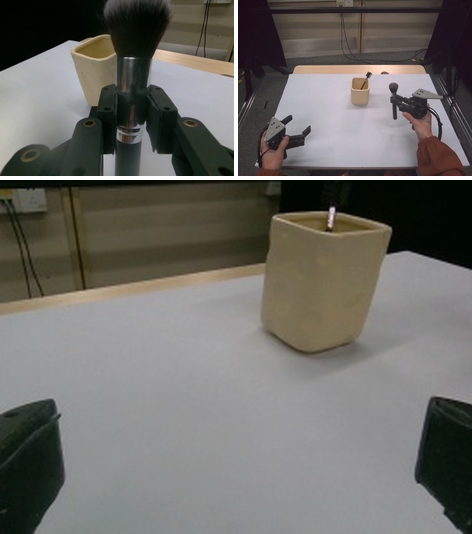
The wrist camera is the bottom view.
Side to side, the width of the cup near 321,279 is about 97 mm.
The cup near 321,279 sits 304 mm from the camera.
